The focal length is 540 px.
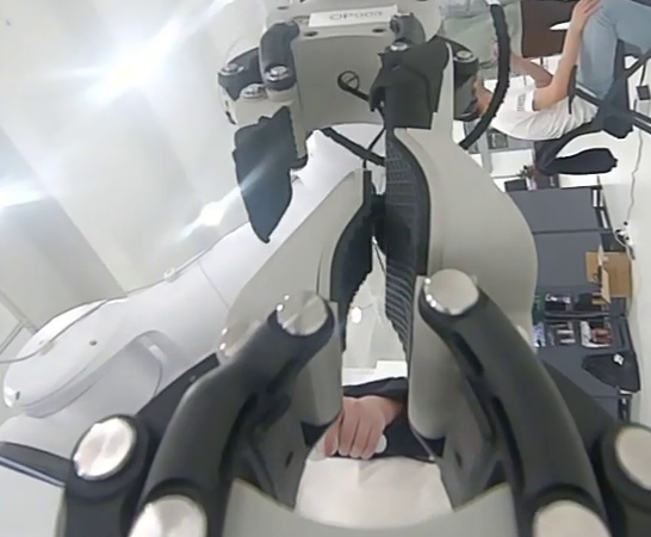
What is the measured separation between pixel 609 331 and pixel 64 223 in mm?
4852

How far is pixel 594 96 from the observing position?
2288 mm

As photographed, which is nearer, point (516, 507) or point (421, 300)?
point (516, 507)

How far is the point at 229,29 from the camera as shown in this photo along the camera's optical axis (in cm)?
551.3

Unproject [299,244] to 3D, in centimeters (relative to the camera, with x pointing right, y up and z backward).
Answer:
(-0.4, 0.6, -10.3)

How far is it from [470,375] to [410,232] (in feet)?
0.114

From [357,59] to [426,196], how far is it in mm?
104

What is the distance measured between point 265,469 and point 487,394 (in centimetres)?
3.4

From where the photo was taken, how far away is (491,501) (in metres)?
0.069

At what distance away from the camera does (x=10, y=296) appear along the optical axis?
15.574 ft

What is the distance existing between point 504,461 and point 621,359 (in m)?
5.325

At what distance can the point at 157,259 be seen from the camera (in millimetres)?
5395

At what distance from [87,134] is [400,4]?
16.429 ft

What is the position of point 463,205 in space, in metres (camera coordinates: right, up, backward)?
(0.026, 0.012, -0.098)

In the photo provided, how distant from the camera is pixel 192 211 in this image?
5.673 m

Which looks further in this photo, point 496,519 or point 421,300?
point 421,300

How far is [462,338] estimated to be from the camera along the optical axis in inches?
3.22

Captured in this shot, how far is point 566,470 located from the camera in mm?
68

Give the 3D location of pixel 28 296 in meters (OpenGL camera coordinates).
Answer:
(-2.483, -0.166, -4.872)

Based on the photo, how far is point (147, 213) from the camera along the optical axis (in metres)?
5.211
